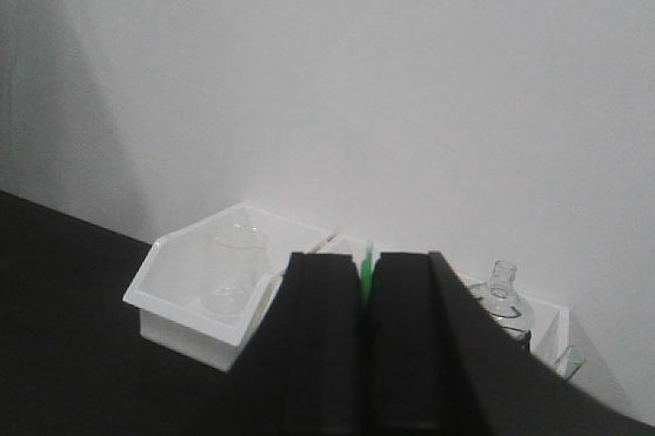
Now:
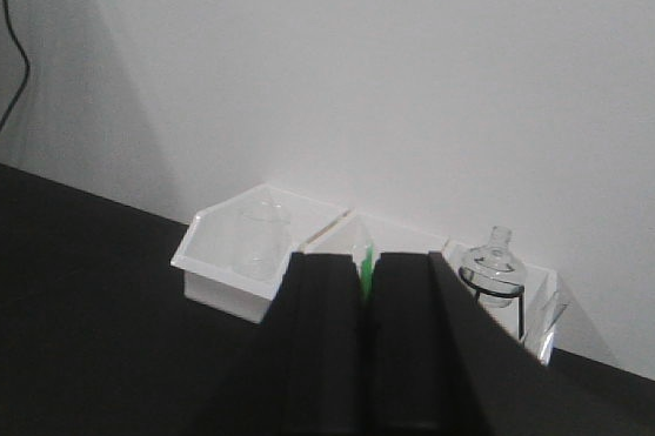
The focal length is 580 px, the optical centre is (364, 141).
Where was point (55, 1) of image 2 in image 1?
[17, 0]
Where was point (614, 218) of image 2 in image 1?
[635, 249]
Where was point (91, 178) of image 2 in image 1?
[54, 193]
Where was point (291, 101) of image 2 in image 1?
[270, 112]
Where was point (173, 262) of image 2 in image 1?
[126, 298]
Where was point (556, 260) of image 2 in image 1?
[568, 296]
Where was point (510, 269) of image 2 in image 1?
[516, 313]
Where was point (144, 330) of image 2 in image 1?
[86, 380]
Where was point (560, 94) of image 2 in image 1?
[573, 107]
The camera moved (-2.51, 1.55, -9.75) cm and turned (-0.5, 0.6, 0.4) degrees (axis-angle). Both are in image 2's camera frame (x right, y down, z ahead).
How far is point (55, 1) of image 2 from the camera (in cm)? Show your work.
Same point in image 1: (17, 0)
Lens distortion: small
With the camera's turn undone = (17, 0) rotated by (0.5, -0.6, -0.4) degrees = (7, -4)
Parallax in x = 7 - 55 = -48 px
Pixels from centre = 7 - 364 = -357 px
Depth = (focal length * move right - pixels from centre * move ahead) / parallax = (580 * (-2.51) - (-357) * (-9.75)) / (-48) = (-1455.8 - 3480.75) / (-48) = -4936.55 / (-48) = 102.8 cm
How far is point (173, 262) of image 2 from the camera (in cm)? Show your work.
Same point in image 1: (126, 298)
Lens distortion: small
With the camera's turn undone = (126, 298) rotated by (0.5, -0.6, -0.4) degrees = (121, 295)
Parallax in x = 121 - 173 = -52 px
Pixels from centre = 121 - 364 = -243 px
Depth = (focal length * move right - pixels from centre * move ahead) / parallax = (580 * (-2.51) - (-243) * (-9.75)) / (-52) = (-1455.8 - 2369.25) / (-52) = -3825.05 / (-52) = 73.6 cm
